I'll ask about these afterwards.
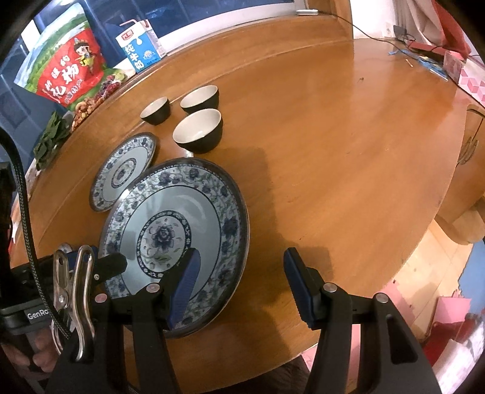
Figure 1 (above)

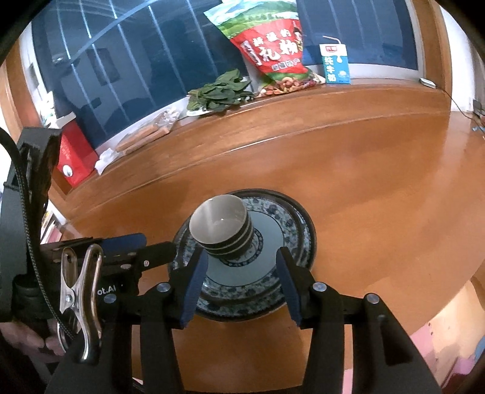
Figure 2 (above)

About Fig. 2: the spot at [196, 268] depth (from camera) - 9.4 cm.
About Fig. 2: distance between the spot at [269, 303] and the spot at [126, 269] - 12.0 cm.
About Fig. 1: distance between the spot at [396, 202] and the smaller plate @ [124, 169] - 34.5 cm.
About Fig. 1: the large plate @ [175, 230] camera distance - 16.2 cm.
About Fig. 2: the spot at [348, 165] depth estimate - 27.5 cm.
